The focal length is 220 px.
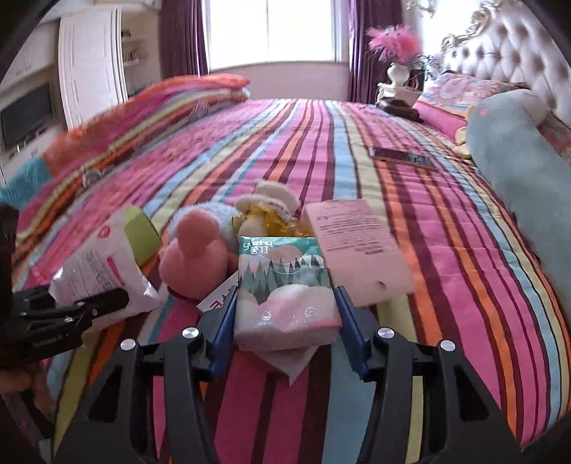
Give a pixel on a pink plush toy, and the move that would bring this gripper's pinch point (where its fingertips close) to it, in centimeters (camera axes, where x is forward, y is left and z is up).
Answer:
(193,257), offset (1.4, 6.9, 2.1)

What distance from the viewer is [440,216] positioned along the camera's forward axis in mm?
247

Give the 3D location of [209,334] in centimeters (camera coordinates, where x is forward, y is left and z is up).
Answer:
(7.6, 3.2, -4.0)

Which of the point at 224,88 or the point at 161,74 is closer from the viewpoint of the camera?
the point at 224,88

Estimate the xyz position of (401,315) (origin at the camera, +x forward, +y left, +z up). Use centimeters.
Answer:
(15.0, -9.0, -6.4)

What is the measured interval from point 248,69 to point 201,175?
8.062 feet

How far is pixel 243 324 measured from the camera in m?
0.096

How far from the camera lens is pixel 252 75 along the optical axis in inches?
79.07

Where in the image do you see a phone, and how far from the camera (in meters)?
[403,157], 0.386 meters

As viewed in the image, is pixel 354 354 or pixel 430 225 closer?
pixel 354 354

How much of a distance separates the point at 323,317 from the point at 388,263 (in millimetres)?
67

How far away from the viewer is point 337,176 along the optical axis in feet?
1.051

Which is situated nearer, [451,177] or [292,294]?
[292,294]

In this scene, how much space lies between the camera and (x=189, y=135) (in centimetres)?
57.0

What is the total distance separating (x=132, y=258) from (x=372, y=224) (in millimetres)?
200

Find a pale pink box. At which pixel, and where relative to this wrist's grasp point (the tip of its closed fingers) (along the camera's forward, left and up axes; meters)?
(357, 250), offset (0.018, -0.046, 0.026)

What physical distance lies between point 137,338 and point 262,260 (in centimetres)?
13.4

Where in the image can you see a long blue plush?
(518,171)

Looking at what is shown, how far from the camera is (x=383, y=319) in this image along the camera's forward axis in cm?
14.9

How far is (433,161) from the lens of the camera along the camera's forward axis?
39.8cm

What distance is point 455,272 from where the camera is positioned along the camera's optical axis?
176 millimetres

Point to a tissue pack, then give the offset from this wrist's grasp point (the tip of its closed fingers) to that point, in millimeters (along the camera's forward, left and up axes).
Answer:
(286, 286), offset (-17, 3, 10)
